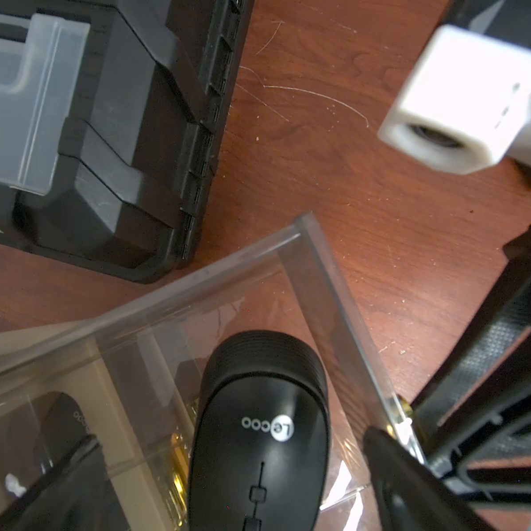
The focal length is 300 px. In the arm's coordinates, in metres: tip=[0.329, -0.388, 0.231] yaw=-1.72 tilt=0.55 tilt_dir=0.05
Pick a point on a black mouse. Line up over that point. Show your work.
Black mouse: at (284, 472)
Going straight down, the gripper lands at: (263, 340)
Offset right in the picture ≈ 0.015 m
Offset up in the picture ≈ -0.020 m
Picture right, in the arm's axes = (cos(yaw), sin(yaw)) = (cos(-1.72), sin(-1.72)) = (-0.149, -0.989)
Picture up, in the arm's axes = (-sin(yaw), cos(yaw)) = (0.989, -0.149)
Move = offset right × picture right + offset up × picture up = 0.015 × (-0.149, -0.989) + (-0.020) × (0.989, -0.149) = (-0.022, -0.012) m
Goal = tip + move = (0.329, -0.388) + (-0.022, -0.012) = (0.307, -0.400) m
Distance to move = √((-0.022)² + (-0.012)²) = 0.025 m
Lined up already (within 0.02 m)? 0.025 ≥ 0.02, so no
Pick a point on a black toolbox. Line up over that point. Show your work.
Black toolbox: at (116, 218)
Going straight down, the gripper lands at: (263, 340)
Offset right in the picture ≈ -0.069 m
Offset up in the picture ≈ 0.082 m
Picture right, in the arm's axes = (cos(yaw), sin(yaw)) = (cos(-1.72), sin(-1.72)) = (-0.149, -0.989)
Picture up, in the arm's axes = (-sin(yaw), cos(yaw)) = (0.989, -0.149)
Move = offset right × picture right + offset up × picture up = -0.069 × (-0.149, -0.989) + 0.082 × (0.989, -0.149) = (0.091, 0.056) m
Goal = tip + move = (0.329, -0.388) + (0.091, 0.056) = (0.420, -0.332) m
Distance to move = √(0.091² + 0.056²) = 0.107 m
Lined up already (within 0.02 m)? 0.107 ≥ 0.02, so no
